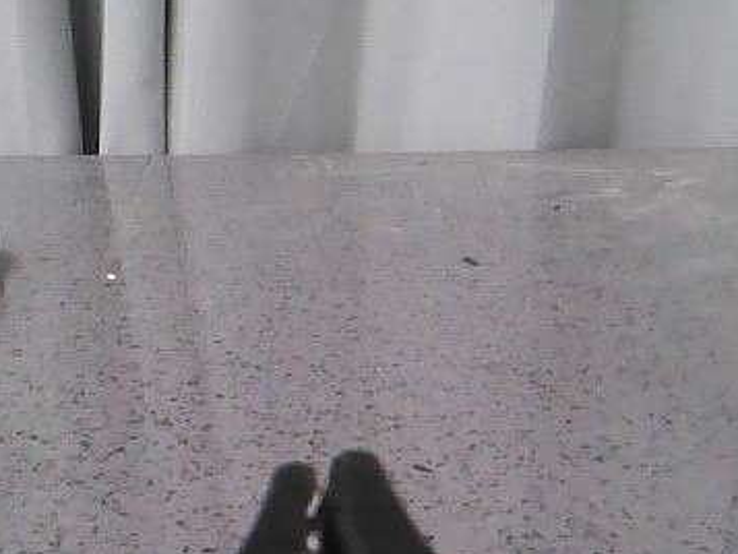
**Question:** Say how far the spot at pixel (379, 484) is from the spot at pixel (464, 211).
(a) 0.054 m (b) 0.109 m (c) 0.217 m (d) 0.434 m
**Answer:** d

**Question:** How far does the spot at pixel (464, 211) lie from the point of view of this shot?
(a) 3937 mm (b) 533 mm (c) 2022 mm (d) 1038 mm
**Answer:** b

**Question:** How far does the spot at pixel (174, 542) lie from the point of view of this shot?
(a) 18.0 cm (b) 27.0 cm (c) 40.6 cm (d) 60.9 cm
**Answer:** b

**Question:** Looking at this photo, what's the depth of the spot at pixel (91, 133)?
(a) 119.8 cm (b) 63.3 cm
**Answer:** b

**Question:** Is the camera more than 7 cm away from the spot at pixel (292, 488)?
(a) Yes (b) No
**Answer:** a

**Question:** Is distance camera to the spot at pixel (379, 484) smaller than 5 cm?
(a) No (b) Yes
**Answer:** a

